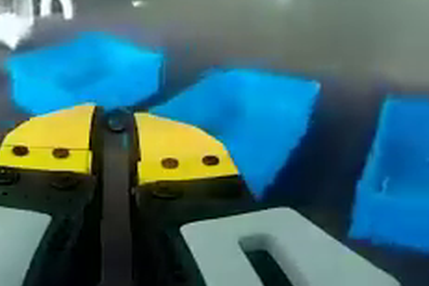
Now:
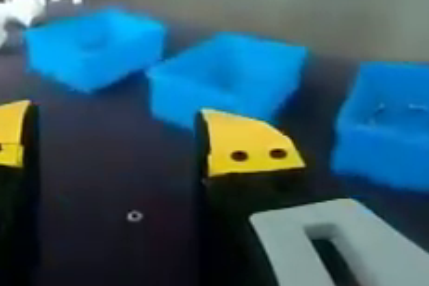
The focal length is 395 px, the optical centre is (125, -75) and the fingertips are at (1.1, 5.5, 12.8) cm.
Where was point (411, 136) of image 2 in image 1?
out of view
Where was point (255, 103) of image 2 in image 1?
[262, 147]
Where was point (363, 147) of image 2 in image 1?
[388, 212]
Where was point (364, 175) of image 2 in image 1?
[388, 239]
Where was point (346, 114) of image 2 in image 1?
[370, 171]
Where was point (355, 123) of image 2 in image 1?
[381, 187]
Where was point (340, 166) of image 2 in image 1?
[362, 228]
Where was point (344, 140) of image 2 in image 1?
[366, 198]
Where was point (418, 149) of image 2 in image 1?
out of view
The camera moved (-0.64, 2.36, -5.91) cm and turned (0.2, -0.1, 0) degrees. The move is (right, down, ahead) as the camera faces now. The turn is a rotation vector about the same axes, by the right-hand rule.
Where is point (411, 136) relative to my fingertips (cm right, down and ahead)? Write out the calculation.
In image 1: out of view, so can't triangulate
Estimated depth ≈ 20.3 cm
Right of the camera ≈ 21.2 cm
Down from the camera ≈ 15.7 cm
From the fingertips = (right, down, depth) - fingertips = (21.2, 15.7, 20.3) - (1.1, 5.5, 12.8) = (20.1, 10.2, 7.5) cm
Between the fingers? no
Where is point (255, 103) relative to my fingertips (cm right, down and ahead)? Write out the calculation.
In image 1: (262, 147)
Lens distortion: too large to triangulate
Estimated depth ≈ 30.5 cm
Right of the camera ≈ 11.3 cm
Down from the camera ≈ 15.4 cm
From the fingertips = (right, down, depth) - fingertips = (11.3, 15.4, 30.5) - (1.1, 5.5, 12.8) = (10.2, 9.9, 17.7) cm
Between the fingers? no
